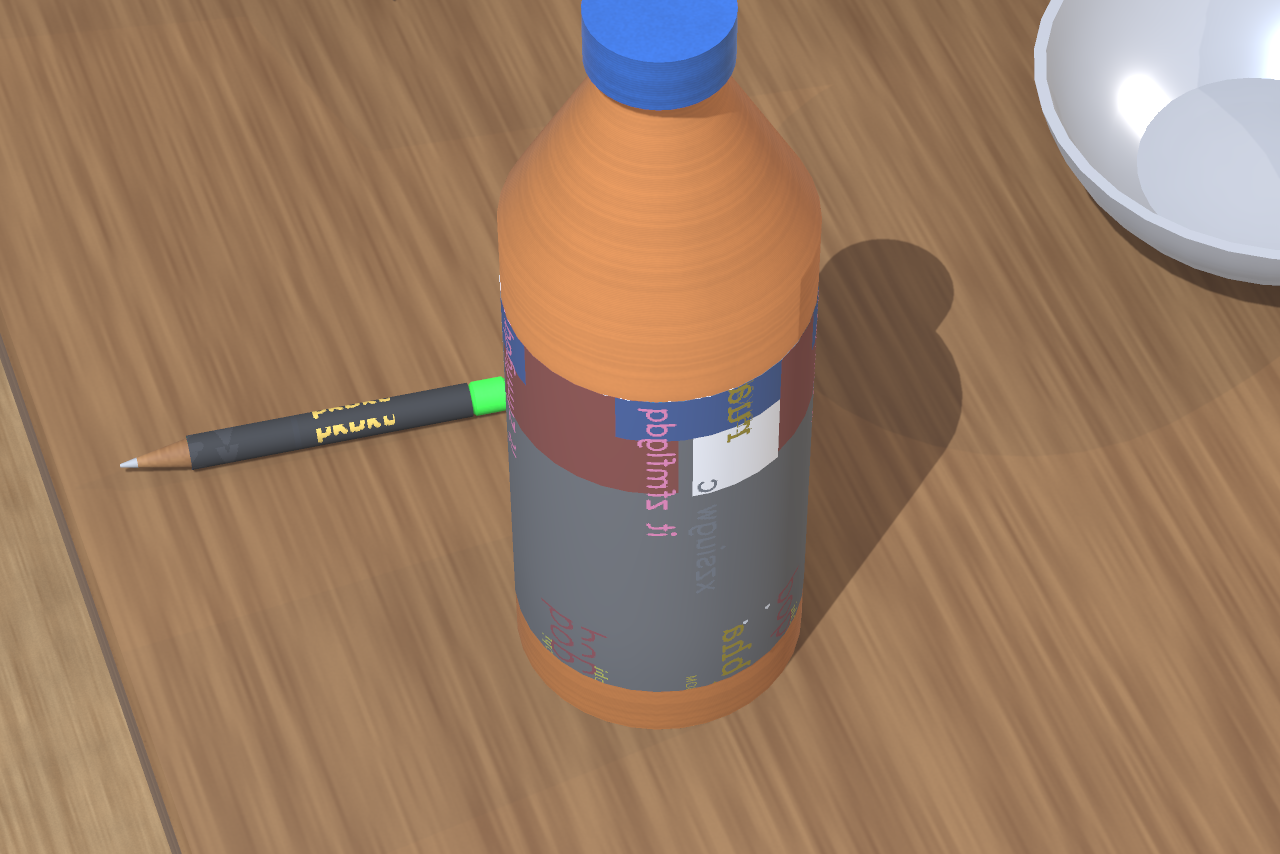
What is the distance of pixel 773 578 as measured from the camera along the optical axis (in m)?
0.816

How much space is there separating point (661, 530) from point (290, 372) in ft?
0.518

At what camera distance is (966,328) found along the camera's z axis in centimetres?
91.6

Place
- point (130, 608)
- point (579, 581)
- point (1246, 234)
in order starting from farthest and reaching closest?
1. point (1246, 234)
2. point (130, 608)
3. point (579, 581)

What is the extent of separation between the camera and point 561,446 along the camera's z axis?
773 millimetres

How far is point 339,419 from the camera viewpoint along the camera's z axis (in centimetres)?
88.8

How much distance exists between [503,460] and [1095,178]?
0.158 m

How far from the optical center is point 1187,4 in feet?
3.152

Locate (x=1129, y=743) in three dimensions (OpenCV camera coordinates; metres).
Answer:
(0.111, 0.072, 0.839)

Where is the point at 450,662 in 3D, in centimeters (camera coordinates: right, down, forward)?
(-4.4, 5.4, 85.3)

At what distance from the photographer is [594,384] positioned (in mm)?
750

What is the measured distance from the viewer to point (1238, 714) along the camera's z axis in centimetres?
84.4

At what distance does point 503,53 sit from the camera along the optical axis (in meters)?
0.977

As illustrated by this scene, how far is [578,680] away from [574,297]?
5.10 inches

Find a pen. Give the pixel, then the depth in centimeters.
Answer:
[328,426], 88.8 centimeters

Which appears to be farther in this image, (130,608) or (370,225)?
(370,225)

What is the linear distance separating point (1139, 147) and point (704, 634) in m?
0.211

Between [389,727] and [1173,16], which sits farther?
[1173,16]
